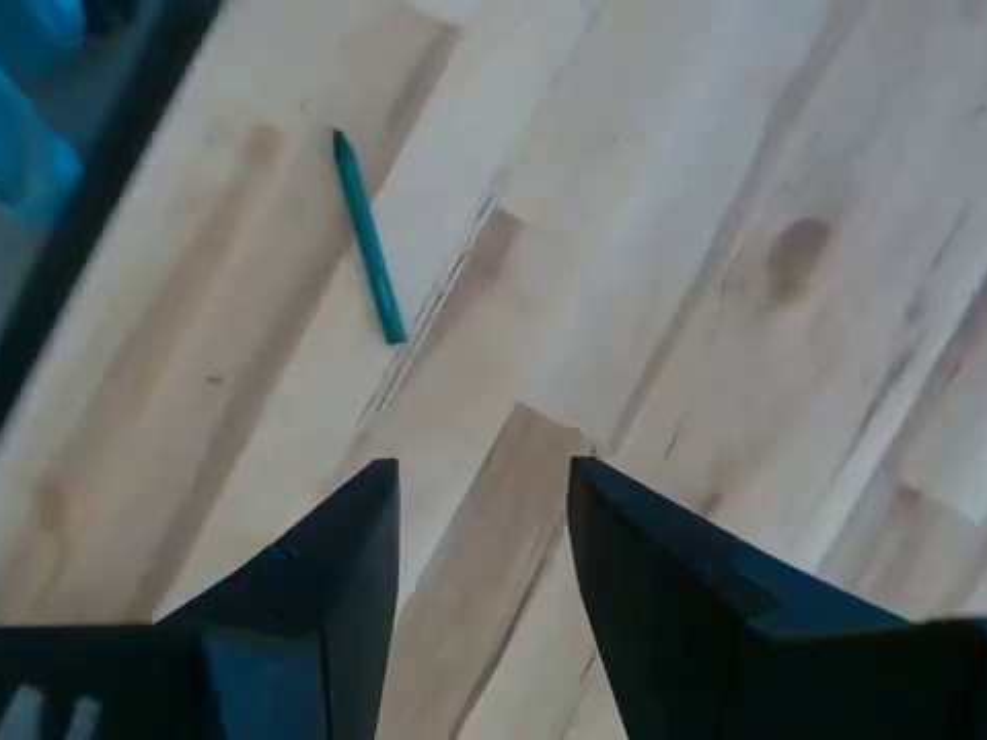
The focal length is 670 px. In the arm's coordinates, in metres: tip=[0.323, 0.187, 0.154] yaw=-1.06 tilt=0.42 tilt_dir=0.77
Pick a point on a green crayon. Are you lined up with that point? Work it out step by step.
Green crayon: at (371, 235)
Spot straight below the gripper: (500, 436)
Offset right in the picture ≈ -0.052 m
Offset up in the picture ≈ 0.082 m
Picture right, in the arm's axes = (cos(yaw), sin(yaw)) = (cos(-1.06), sin(-1.06)) = (0.489, -0.872)
Picture up, in the arm's axes = (-sin(yaw), cos(yaw)) = (0.872, 0.489)
Move = offset right · picture right + offset up · picture up = -0.052 · (0.489, -0.872) + 0.082 · (0.872, 0.489) = (0.046, 0.085) m
Goal = tip + move = (0.323, 0.187) + (0.046, 0.085) = (0.369, 0.272) m
Distance to move = √(0.046² + 0.085²) = 0.097 m
Lined up (within 0.02 m)? 0.097 ≥ 0.02, so no
